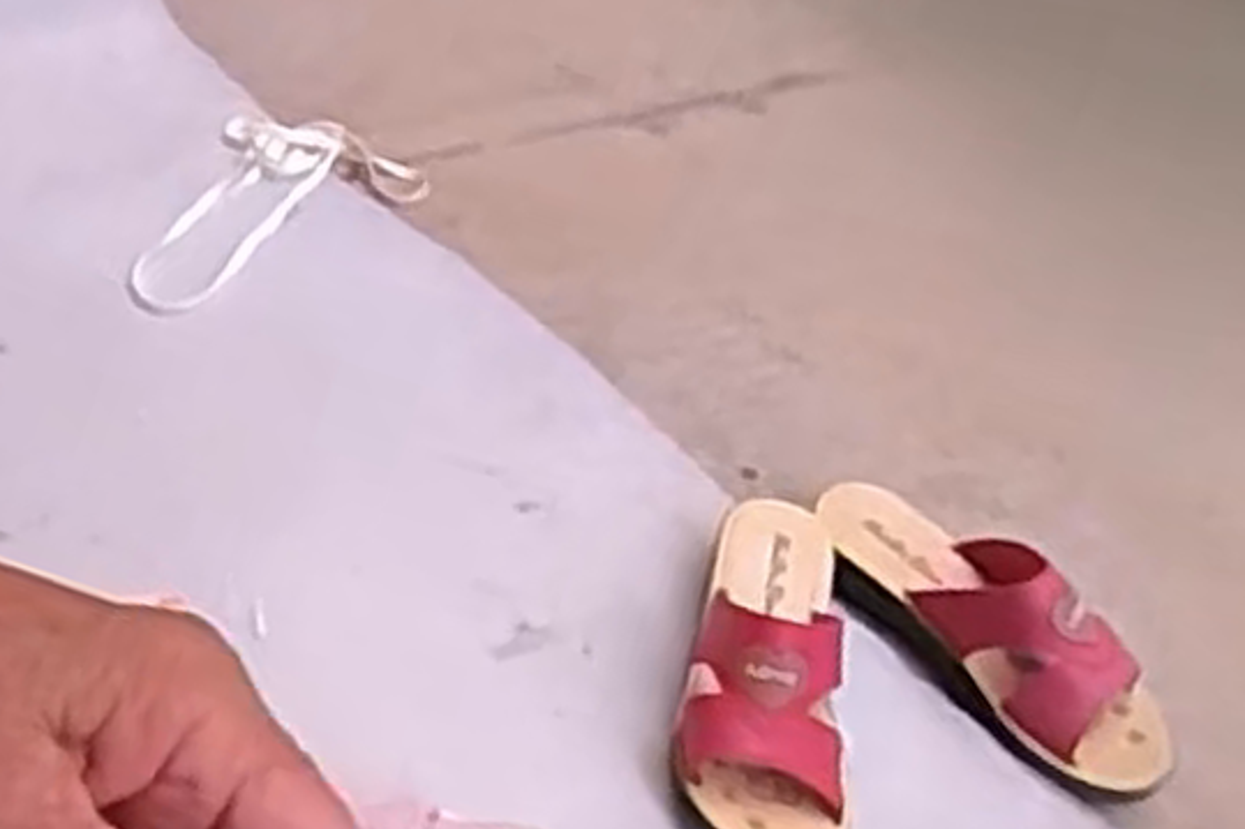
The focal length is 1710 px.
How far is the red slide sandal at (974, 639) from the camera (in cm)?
93.9
